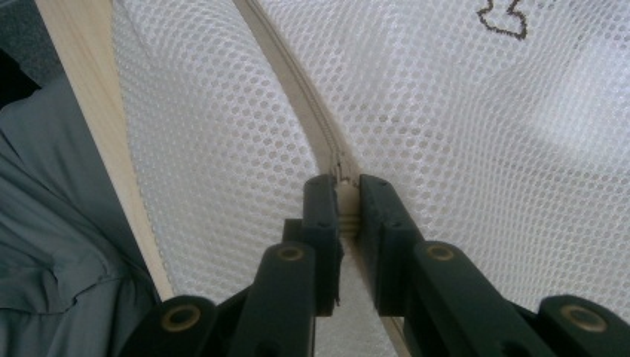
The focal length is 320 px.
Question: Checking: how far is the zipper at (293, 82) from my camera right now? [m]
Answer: 0.117 m

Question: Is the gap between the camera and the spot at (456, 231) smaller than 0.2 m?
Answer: Yes

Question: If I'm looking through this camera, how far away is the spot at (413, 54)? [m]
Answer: 0.130 m

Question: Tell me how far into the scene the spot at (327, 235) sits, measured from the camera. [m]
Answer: 0.074 m

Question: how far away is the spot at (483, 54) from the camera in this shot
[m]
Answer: 0.129 m

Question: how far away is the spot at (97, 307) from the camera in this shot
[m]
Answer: 0.203 m

